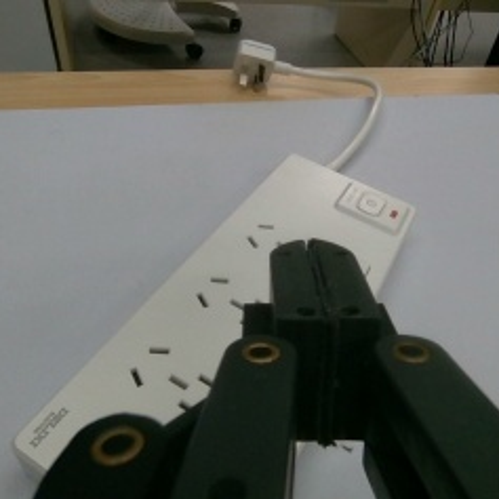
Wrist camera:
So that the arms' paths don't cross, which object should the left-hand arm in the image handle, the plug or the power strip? the power strip
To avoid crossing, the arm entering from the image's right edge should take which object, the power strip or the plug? the plug
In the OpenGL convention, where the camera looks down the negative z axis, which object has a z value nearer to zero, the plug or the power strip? the power strip
